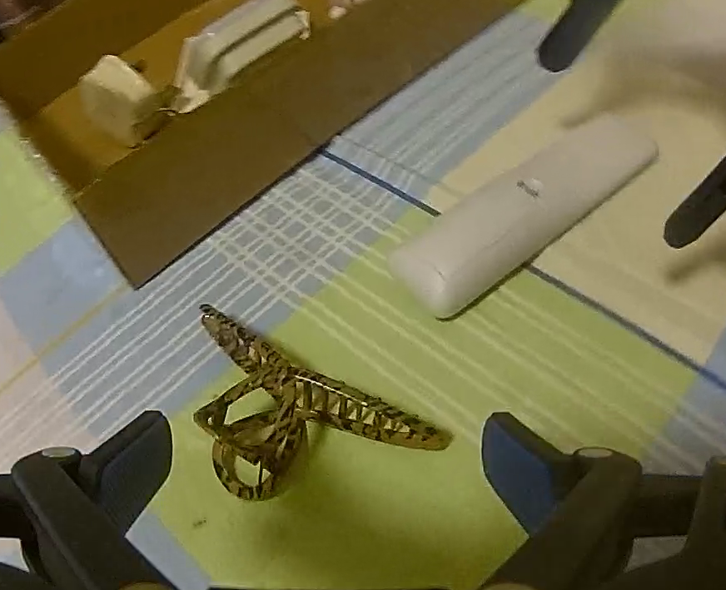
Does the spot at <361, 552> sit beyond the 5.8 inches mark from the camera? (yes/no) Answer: Yes.
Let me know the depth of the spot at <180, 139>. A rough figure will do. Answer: 10 inches.
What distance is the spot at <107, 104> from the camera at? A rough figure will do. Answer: 13 inches.
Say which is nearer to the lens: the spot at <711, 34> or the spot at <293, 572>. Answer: The spot at <293, 572>.
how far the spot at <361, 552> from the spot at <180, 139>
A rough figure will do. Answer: 7 inches.
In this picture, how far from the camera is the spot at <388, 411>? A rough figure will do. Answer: 9 inches.
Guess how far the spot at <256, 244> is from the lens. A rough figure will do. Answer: 11 inches.
